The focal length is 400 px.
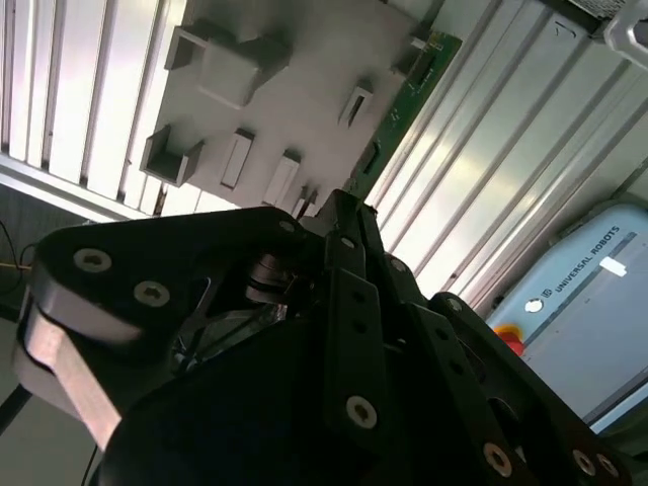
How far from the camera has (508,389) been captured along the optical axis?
10.1 cm

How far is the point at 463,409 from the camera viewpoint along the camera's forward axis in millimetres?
73

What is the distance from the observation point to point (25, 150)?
397mm

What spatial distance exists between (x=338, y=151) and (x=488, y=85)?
0.454 ft

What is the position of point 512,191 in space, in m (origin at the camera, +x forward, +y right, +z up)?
(0.383, 0.182, 0.046)

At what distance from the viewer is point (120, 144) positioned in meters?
0.387

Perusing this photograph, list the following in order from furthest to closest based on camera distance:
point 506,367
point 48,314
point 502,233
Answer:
1. point 502,233
2. point 506,367
3. point 48,314

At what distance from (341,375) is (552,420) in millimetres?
54

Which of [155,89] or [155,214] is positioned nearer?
[155,89]

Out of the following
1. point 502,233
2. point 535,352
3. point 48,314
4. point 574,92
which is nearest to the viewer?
point 48,314

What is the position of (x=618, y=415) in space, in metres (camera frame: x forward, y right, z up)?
(0.485, 0.361, -0.215)

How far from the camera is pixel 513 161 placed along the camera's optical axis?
1.207 feet

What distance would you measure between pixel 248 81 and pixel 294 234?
5.17 inches

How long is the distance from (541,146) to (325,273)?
33.6cm

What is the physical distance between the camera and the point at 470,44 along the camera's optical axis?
322mm

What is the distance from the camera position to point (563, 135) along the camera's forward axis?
1.156ft

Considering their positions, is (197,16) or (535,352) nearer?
(197,16)

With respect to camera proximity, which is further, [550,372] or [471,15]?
[550,372]

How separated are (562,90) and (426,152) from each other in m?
0.120

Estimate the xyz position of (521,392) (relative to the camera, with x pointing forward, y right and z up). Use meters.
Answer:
(0.098, 0.049, -0.038)

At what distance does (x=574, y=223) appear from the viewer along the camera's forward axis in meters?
0.384

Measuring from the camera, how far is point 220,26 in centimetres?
32.3
